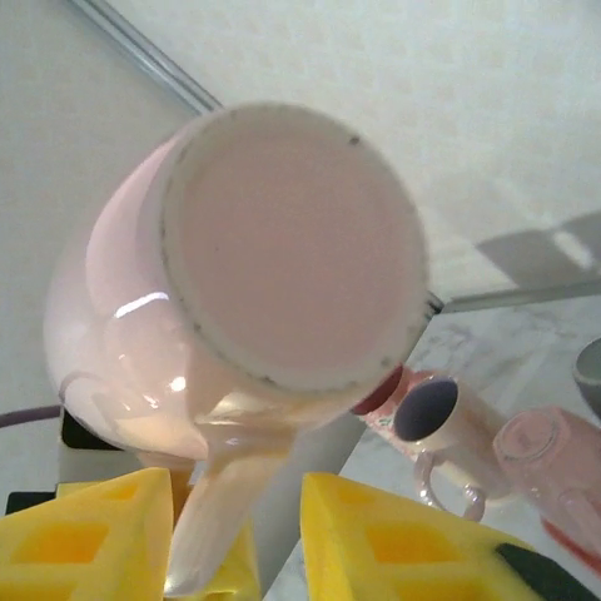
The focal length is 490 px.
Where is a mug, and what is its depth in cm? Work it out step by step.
Pixel: (450, 426)
Edges: (430, 379), (483, 512)
Apparent span = sqrt((483 - 430)^2 + (512 - 379)^2) = 143 px
True span: about 13.7 cm
Distance from the camera = focal length * true span / apparent span = 490 * 13.7 / 143 = 46.9 cm
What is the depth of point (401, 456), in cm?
67.0
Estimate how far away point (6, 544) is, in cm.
6.4
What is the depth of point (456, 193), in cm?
63.1
